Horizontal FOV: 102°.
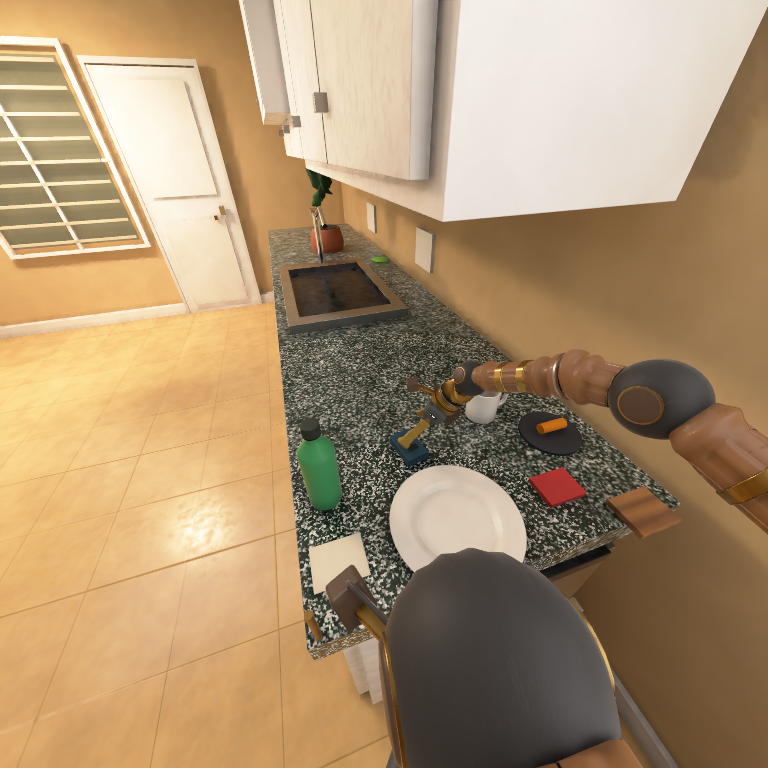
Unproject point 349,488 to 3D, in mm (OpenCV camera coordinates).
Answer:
(-77, 232, 691)

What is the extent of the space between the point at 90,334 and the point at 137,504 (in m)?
2.684

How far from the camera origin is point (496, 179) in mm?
450

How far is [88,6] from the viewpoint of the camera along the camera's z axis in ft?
7.645

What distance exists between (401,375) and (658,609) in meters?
0.963

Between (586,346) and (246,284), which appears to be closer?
(586,346)

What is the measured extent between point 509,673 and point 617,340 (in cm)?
94.8

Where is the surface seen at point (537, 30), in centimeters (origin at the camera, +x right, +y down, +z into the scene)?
(18.1, -41.6, 36.7)

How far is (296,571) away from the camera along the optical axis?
55.54 inches

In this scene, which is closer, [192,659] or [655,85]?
[655,85]

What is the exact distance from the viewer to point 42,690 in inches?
43.93

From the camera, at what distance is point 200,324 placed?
344.9 cm

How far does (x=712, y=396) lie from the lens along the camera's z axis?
32.6cm

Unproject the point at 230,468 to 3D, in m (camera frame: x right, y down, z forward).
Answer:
(-0.925, 0.509, 1.877)

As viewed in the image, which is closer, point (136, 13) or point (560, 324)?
point (560, 324)

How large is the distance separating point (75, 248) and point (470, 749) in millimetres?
4556

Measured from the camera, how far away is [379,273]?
1856mm

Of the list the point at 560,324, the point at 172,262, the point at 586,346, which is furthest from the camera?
the point at 172,262

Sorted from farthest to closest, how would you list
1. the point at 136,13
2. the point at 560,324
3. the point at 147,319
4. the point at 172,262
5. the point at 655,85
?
the point at 147,319, the point at 172,262, the point at 136,13, the point at 560,324, the point at 655,85

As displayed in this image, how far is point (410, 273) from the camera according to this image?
2066 mm

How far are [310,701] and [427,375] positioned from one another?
1196 mm

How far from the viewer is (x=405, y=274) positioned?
1.831 metres

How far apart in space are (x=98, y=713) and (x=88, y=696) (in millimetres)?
79
